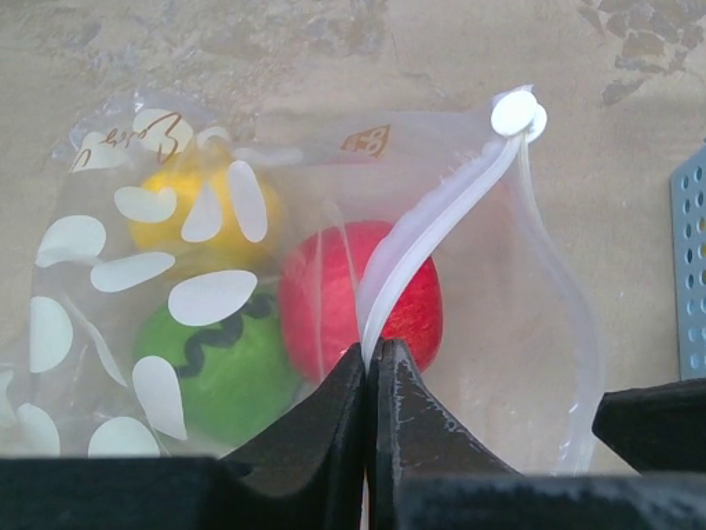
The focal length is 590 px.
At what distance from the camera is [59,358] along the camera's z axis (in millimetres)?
244

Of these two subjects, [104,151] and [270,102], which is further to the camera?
[270,102]

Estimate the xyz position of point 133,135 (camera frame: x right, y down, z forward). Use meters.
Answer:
(-0.104, -0.062, 0.291)

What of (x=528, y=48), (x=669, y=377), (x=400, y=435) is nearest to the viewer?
(x=400, y=435)

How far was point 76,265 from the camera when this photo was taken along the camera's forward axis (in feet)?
0.798

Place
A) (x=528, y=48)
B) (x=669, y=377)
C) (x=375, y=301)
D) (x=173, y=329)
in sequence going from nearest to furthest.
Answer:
1. (x=375, y=301)
2. (x=173, y=329)
3. (x=669, y=377)
4. (x=528, y=48)

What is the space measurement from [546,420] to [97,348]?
0.775 ft

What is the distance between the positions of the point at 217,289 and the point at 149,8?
0.737 ft

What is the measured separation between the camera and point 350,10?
0.381m

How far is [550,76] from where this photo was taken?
0.371m

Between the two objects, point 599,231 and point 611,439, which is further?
point 599,231

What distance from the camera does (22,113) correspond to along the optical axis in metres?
0.371

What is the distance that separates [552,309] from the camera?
34.5 centimetres

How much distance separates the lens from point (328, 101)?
1.213 ft

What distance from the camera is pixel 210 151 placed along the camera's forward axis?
0.975 ft

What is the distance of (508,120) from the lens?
0.561 ft

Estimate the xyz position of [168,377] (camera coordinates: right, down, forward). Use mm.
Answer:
(-75, 46, 254)

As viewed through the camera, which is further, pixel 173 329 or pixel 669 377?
pixel 669 377

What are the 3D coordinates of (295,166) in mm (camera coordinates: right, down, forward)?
(-33, -59, 356)

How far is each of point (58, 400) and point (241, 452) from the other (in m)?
0.193

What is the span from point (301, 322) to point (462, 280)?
0.127 m

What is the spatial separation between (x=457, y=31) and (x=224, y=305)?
24.1cm

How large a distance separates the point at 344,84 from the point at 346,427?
0.312 metres
